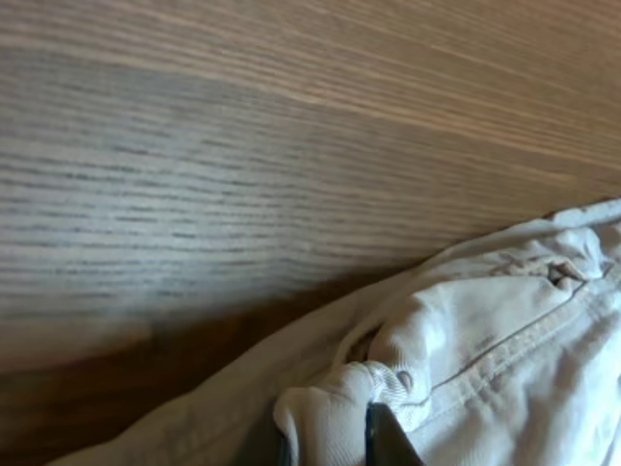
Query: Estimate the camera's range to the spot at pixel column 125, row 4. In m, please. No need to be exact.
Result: 0.19 m
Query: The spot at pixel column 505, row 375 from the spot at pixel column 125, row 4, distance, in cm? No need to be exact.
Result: 22 cm
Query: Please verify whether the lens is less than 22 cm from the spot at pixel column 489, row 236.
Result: No
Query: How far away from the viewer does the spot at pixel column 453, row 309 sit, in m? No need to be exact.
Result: 0.24 m
